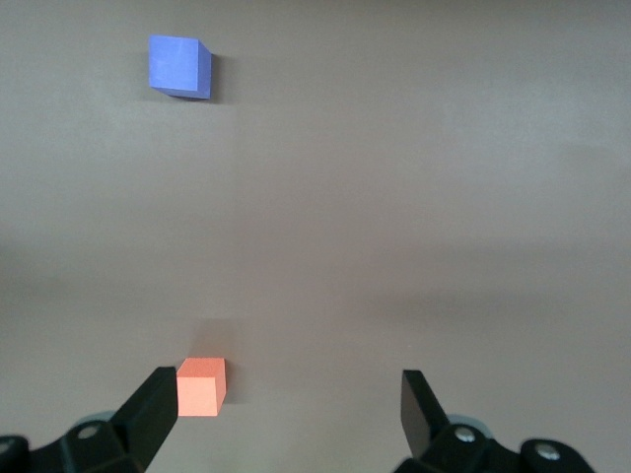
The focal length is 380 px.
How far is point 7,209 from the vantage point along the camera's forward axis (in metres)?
0.547

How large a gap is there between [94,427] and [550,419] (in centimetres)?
73.5

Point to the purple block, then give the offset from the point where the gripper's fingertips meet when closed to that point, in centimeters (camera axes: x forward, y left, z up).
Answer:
(178, 66), offset (29.6, 15.8, 26.8)

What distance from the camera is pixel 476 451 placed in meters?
0.098

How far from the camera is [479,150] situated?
21.51 inches

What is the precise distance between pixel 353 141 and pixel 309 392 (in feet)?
1.309

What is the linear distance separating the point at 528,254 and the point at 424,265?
16.1 cm

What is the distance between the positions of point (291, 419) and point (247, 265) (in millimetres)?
269

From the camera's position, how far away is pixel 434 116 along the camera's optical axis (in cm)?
53.6

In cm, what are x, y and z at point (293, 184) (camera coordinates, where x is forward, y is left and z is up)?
(55.0, 3.6, 7.7)

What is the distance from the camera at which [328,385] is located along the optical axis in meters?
0.613

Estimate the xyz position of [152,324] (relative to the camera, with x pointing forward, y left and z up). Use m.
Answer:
(0.586, 0.256, -0.134)

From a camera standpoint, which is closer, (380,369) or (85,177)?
(85,177)

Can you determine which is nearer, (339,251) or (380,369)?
(339,251)

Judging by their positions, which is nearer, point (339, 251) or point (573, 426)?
point (339, 251)

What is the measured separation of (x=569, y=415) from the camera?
633 mm

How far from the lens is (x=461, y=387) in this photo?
0.619 meters

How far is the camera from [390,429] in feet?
2.069

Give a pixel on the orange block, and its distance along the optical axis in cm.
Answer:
[202, 387], 54.5 cm
